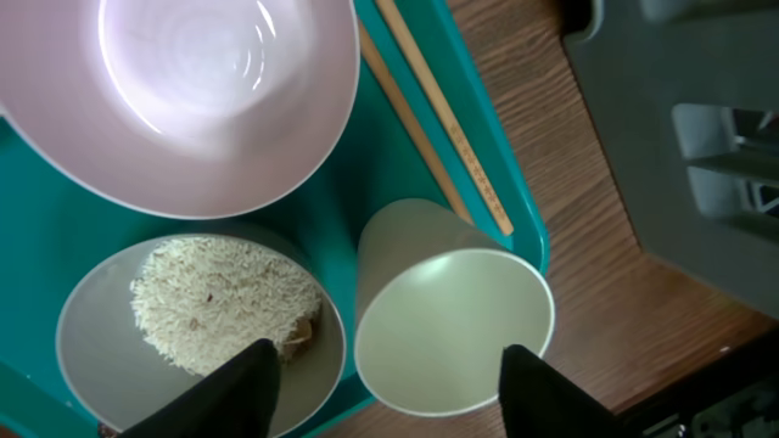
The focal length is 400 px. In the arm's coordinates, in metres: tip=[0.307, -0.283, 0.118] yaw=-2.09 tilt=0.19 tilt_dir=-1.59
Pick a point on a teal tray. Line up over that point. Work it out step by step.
Teal tray: pixel (66, 229)
Going straight down, the gripper lands at: (351, 201)
Error right in the image ≈ -0.140 m
Error up in the image ≈ -0.010 m
Image right, in the arm's axes = (cos(yaw), sin(yaw)) = (cos(-2.09), sin(-2.09)) = (-0.496, -0.868)
Image up, in the arm's axes = (-sin(yaw), cos(yaw)) = (0.868, -0.496)
Move = error right * image right + error up * image up = -0.140 * (-0.496, -0.868) + (-0.010) * (0.868, -0.496) = (0.061, 0.126) m
Target = tip + move = (0.307, -0.283) + (0.061, 0.126) = (0.368, -0.157) m
Length of the move = sqrt(0.061^2 + 0.126^2) = 0.140 m
Lined up to begin with (within 0.02 m)? 0.140 >= 0.02, so no
